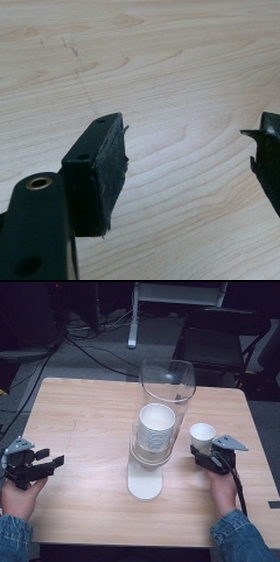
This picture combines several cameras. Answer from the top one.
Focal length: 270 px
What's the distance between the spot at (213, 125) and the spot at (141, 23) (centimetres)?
15.9 cm
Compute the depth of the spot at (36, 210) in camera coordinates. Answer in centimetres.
6.7 cm
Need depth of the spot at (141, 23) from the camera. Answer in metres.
0.316 m
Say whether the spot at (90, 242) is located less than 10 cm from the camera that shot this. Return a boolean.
False
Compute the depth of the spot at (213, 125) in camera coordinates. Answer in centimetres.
24.0 cm
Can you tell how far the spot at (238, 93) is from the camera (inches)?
10.6 in
